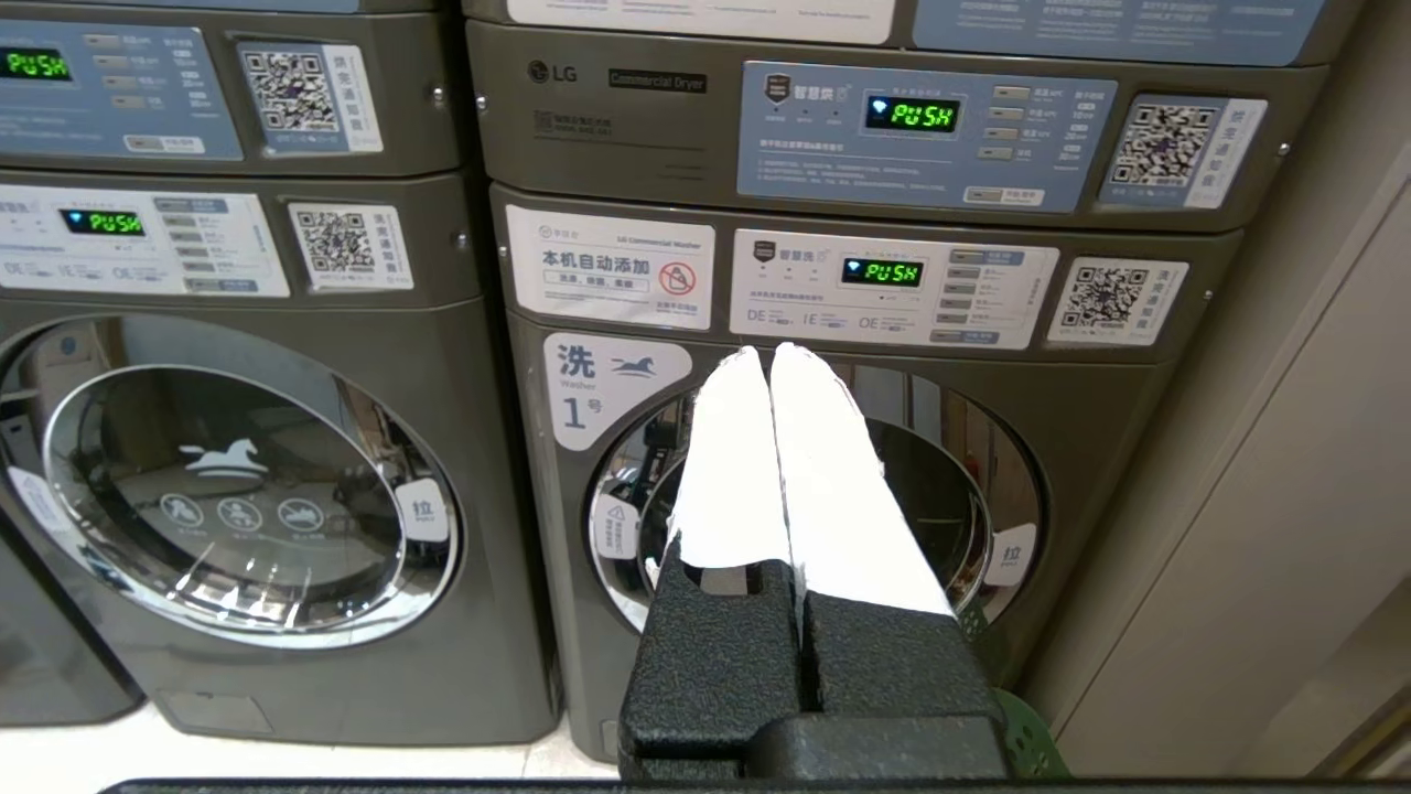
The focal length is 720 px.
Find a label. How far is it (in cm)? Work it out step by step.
Location: (604, 268)
Edges: (512, 258), (712, 279)
Span in pixels = √((712 − 512)² + (279 − 258)²) = 201 px
Physical span ≈ 18.9 cm
Depth = focal length × physical span / span in pixels = 720 × 18.9 / 201 = 67.7 cm
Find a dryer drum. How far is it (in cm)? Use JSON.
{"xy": [243, 481], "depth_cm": 87.3}
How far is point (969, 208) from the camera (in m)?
0.60
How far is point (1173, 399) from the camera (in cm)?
78.3
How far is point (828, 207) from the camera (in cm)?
60.5
